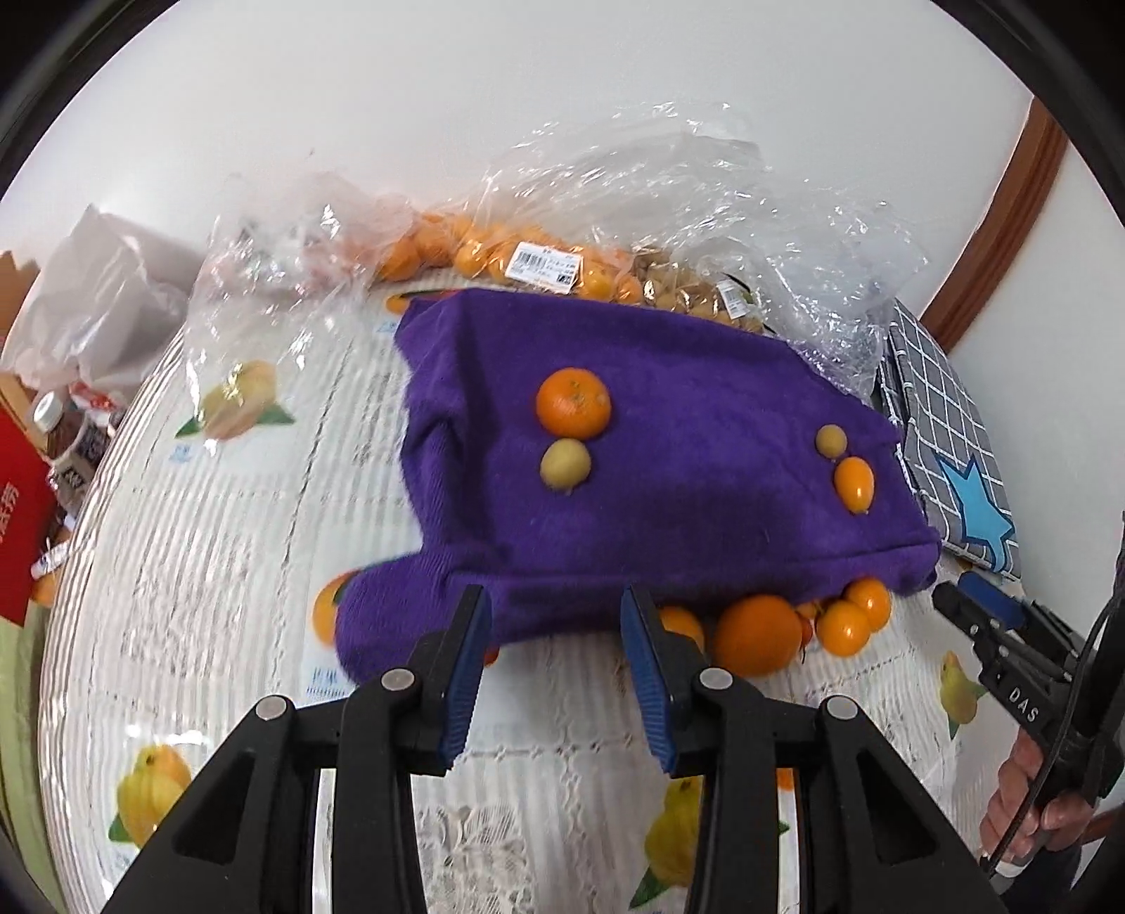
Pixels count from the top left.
1. Relative to the camera, where is the round orange mandarin? Axes are x right, y down, z forward; units are meters.
[0.010, -0.045, 0.225]
